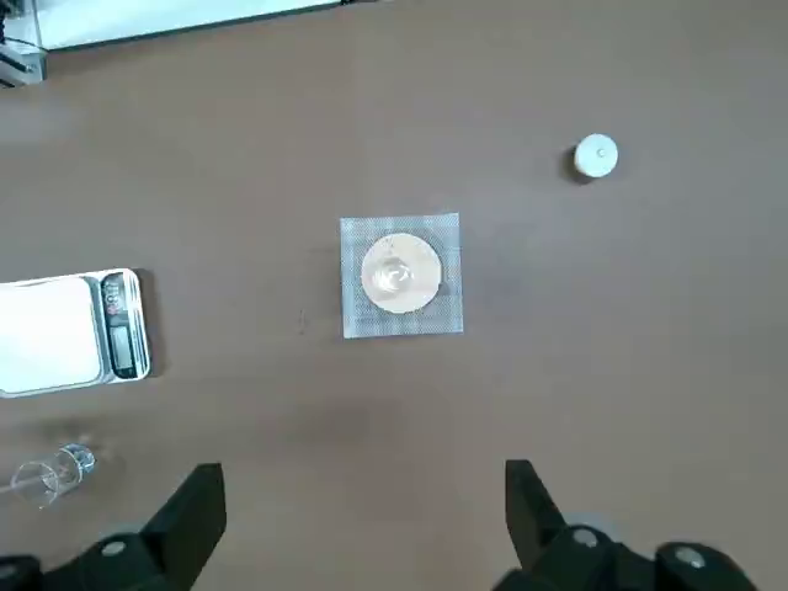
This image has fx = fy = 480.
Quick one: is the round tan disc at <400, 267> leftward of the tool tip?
No
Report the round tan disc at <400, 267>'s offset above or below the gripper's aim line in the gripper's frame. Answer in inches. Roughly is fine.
Up 2 inches
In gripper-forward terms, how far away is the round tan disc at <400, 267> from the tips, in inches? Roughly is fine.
About 14 inches
